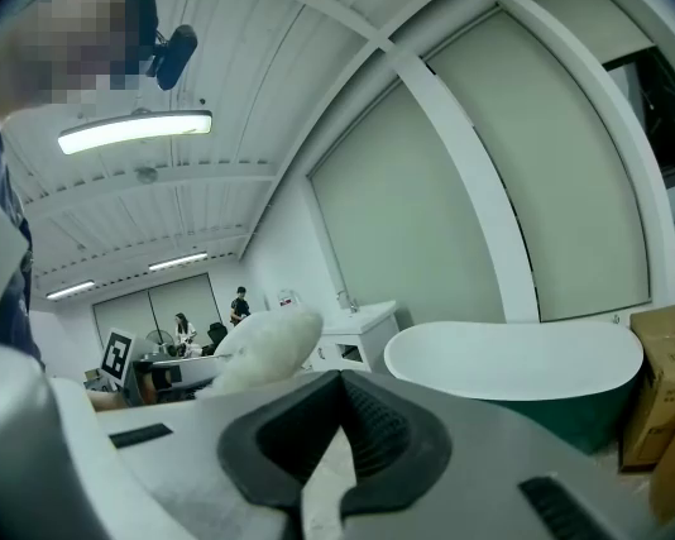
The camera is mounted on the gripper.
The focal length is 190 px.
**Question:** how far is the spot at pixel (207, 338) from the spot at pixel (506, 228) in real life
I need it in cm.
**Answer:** 556.9 centimeters

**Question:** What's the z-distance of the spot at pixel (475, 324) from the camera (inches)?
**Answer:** 39.9 inches

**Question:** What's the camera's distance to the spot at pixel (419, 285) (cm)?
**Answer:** 146.6 centimeters

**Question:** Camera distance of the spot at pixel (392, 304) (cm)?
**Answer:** 151.9 centimeters

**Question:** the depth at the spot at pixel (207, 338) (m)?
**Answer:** 4.071 meters

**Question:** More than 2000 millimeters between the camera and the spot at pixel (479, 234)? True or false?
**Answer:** false

